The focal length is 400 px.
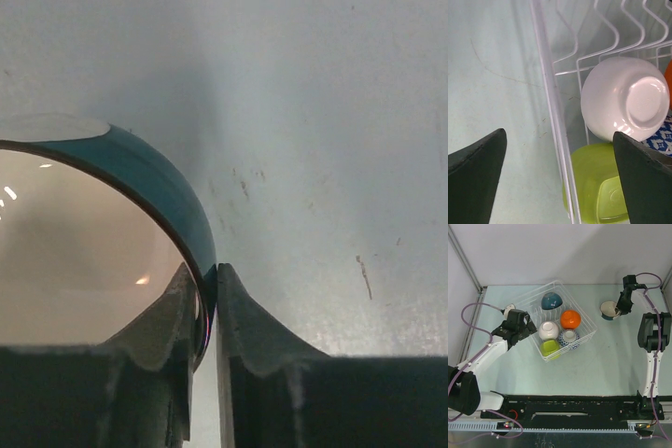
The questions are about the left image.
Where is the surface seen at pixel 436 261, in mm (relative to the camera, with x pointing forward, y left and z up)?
(179, -93, -17)

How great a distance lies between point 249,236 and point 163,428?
0.136m

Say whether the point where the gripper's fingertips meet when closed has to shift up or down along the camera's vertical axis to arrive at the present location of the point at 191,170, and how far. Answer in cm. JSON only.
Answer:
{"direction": "up", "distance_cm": 4.0}

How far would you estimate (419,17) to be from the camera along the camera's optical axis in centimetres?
13.7

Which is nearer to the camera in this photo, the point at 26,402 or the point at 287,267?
the point at 26,402

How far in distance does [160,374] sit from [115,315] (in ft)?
0.463

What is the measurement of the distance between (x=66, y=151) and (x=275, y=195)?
91 millimetres

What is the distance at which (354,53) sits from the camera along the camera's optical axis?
0.144 meters

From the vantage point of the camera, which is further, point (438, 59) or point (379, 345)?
point (379, 345)

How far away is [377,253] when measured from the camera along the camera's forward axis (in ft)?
0.594

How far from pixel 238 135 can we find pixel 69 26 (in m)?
0.077

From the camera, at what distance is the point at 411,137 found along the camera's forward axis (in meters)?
0.155

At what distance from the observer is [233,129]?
0.163 metres

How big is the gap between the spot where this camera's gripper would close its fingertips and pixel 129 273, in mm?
43

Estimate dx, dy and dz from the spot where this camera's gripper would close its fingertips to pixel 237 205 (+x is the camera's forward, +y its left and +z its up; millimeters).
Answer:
(29, -13, 25)

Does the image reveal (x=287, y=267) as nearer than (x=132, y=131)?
No

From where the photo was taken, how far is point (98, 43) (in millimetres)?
153

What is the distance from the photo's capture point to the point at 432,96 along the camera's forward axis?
148mm

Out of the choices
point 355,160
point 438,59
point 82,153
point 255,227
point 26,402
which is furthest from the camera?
point 255,227

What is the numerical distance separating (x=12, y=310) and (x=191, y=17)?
0.136 metres

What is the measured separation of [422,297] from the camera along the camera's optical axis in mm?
189

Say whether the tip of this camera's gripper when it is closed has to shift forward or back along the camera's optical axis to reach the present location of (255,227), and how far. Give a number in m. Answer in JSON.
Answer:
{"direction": "forward", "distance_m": 0.033}

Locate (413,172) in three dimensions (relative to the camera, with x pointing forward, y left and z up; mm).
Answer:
(162, -75, 20)

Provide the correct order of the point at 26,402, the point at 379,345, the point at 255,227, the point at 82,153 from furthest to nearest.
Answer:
1. the point at 379,345
2. the point at 255,227
3. the point at 82,153
4. the point at 26,402

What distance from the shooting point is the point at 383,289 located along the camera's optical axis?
0.621 feet

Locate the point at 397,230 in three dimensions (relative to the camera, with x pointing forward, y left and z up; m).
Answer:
(0.175, -0.074, -0.003)

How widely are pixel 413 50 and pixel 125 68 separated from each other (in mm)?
106
